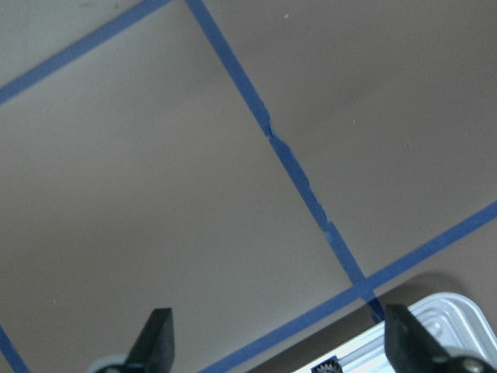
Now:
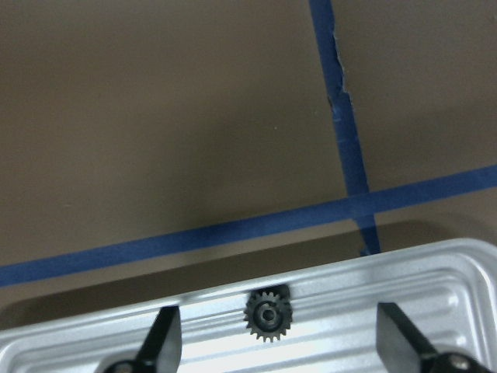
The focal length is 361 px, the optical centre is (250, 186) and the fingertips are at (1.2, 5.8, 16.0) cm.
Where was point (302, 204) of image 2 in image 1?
[326, 299]
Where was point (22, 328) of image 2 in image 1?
out of view
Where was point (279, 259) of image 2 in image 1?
[324, 338]
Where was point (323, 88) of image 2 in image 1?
[315, 224]
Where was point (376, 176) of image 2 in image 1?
[366, 266]
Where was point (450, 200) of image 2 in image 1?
[417, 266]
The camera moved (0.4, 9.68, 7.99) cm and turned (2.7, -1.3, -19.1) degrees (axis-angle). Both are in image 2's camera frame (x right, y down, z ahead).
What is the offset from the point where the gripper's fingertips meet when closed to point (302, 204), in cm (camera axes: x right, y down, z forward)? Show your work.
Same point in image 1: (326, 299)
Lens distortion: small
Without the rotation = (326, 299) rotated by (-2.7, 1.3, 19.1) degrees = (291, 339)
Parallax in y = 339 - 204 = 135 px
Pixels from centre = 339 - 186 = 153 px
Depth = (focal length · move down - pixels from centre · move ahead) / parallax = (361 · 9.68 - 153 · 7.99) / 135 = (3494.48 - 1222.47) / 135 = 2272.01 / 135 = 16.8 cm
Right of the camera = (x - centre x) · depth / focal length = (302 - 250) · 16.8 / 361 = 2.4 cm
Down from the camera = (y - centre y) · depth / focal length = (204 - 186) · 16.8 / 361 = 0.8 cm
Offset = (right, down, depth) - fingertips = (2.4, 0.8, 16.8) - (1.2, 5.8, 16.0) = (1.2, -5.0, 0.8) cm
Between the fingers? no
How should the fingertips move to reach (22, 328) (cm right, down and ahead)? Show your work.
Same point in image 1: out of view, so can't triangulate
Estimated depth ≈ 16.9 cm
Right of the camera = (x - centre x) · depth / focal length = (22 - 250) · 16.9 / 361 = -10.7 cm
Down from the camera = (y - centre y) · depth / focal length = (328 - 186) · 16.9 / 361 = 6.6 cm
Offset = (right, down, depth) - fingertips = (-10.7, 6.6, 16.9) - (1.2, 5.8, 16.0) = (-11.9, 0.8, 0.9) cm
Between the fingers? no
